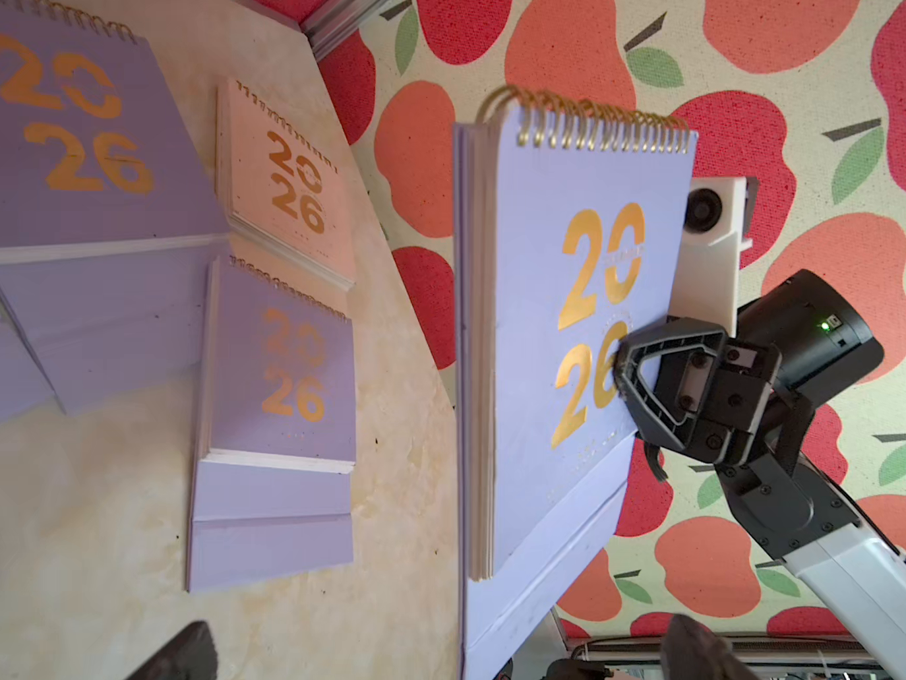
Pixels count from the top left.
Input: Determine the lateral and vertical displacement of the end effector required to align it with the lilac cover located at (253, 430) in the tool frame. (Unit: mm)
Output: Left 129mm / down 81mm.
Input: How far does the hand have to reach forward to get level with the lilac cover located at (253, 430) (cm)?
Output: 20.9cm.
